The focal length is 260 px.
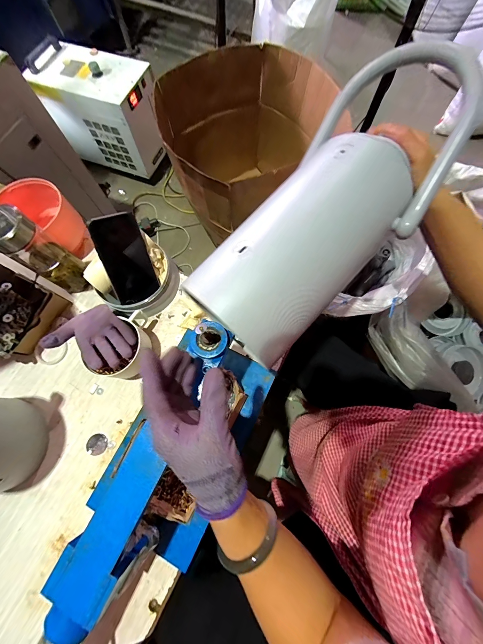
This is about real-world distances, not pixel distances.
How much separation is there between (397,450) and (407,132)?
394mm

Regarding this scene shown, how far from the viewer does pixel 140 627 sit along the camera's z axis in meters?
0.402

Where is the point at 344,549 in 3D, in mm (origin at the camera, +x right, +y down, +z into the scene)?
(167, 367, 420)

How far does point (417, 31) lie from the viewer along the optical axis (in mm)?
855

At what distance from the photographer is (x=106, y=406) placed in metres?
0.503

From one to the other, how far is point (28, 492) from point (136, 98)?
1.534 m

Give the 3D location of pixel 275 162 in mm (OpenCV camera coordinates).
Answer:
(184, -864, 1414)

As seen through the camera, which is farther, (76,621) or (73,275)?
(73,275)

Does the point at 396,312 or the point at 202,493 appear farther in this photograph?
the point at 396,312

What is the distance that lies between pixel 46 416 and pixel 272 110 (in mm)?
1409

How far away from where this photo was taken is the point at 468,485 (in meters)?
0.230

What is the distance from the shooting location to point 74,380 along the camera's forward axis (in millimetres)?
523

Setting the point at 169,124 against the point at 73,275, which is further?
the point at 169,124

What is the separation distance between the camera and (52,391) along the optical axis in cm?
51.8

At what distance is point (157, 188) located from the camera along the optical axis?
1.532 metres

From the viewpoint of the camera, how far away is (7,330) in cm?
47.7

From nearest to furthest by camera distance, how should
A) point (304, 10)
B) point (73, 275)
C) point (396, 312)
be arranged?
point (73, 275) < point (396, 312) < point (304, 10)

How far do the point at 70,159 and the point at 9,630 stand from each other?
49.85 inches

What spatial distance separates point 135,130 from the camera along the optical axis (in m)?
1.287

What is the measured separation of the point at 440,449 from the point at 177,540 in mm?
427

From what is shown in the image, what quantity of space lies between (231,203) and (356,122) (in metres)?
0.969

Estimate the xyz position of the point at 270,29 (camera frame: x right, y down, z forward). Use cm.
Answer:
(14.1, -142.5, 126.7)

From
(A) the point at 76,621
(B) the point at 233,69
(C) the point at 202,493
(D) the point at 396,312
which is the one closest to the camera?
(C) the point at 202,493
